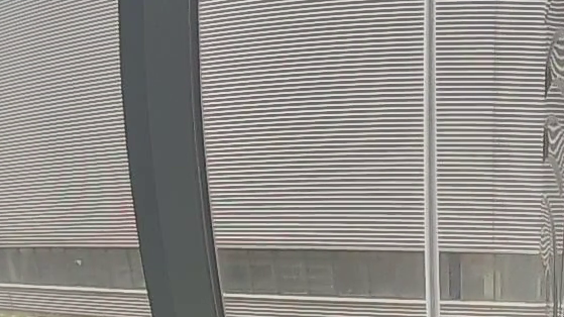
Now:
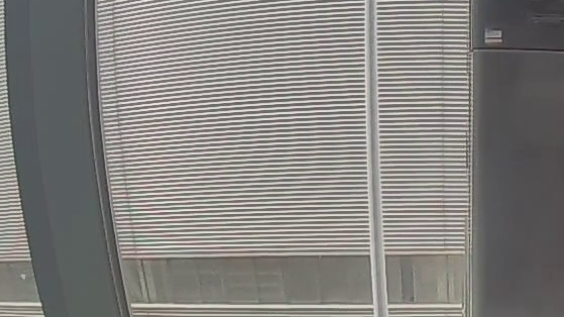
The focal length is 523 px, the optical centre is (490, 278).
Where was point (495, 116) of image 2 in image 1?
out of view
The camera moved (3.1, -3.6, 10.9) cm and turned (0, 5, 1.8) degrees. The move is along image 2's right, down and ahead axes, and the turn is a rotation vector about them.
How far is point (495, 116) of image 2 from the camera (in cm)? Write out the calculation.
Match in image 1: out of view, so can't triangulate
Depth ~ 23.2 cm
